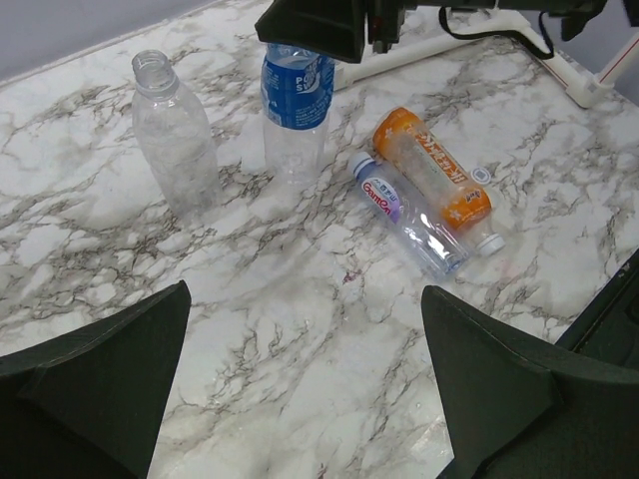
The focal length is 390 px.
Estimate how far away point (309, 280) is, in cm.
45.1
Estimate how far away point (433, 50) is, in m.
0.628
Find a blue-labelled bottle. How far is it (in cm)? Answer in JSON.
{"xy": [415, 222], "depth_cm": 48.2}
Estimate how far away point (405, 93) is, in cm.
59.8
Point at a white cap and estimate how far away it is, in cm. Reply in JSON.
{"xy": [493, 243], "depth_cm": 44.1}
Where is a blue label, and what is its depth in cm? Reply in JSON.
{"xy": [296, 95], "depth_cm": 32.1}
